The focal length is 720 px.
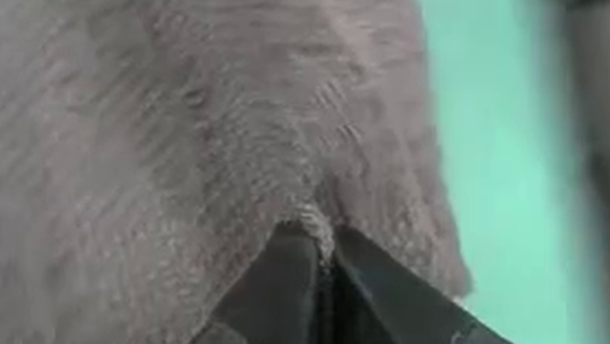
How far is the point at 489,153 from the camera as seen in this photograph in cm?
14.1

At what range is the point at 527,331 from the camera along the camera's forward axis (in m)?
0.132

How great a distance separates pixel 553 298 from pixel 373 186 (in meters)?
0.046

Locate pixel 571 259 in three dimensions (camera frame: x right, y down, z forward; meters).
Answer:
(0.050, 0.016, 0.138)

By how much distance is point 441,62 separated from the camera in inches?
5.66

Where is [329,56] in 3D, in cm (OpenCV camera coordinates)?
(0.4, -1.9, 11.4)

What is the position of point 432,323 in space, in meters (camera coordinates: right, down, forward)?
(0.013, 0.016, 0.076)

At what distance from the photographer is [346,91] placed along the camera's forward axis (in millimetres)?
114

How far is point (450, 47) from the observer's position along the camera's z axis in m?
0.145

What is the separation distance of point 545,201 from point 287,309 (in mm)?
79

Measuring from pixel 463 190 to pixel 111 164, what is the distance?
0.065m

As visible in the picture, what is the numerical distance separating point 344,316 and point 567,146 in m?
0.074

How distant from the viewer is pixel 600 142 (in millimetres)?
145

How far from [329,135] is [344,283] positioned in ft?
0.100

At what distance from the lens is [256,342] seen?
0.230ft

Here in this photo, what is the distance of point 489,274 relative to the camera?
13.4 centimetres

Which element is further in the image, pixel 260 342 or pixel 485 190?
pixel 485 190

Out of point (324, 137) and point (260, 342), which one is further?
point (324, 137)

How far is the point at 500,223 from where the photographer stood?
137 millimetres
